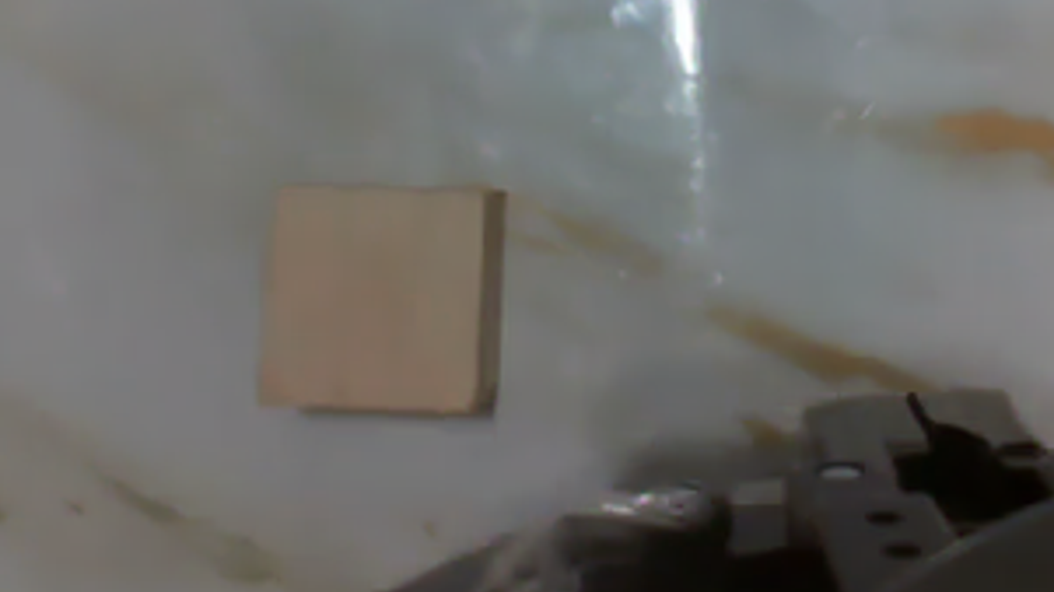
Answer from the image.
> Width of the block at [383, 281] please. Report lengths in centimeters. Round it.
6 centimeters
